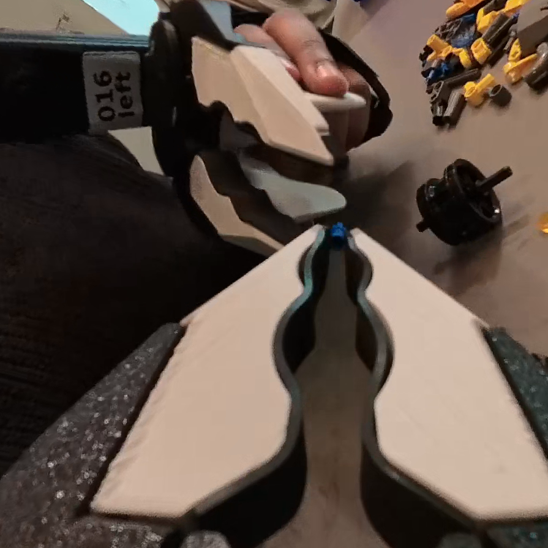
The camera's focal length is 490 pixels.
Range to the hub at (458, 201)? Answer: 18.3 cm
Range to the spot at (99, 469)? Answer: 7.3 cm
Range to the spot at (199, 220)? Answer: 23.9 cm
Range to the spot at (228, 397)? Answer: 8.2 cm
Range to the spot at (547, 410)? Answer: 7.2 cm
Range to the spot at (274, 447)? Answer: 7.2 cm
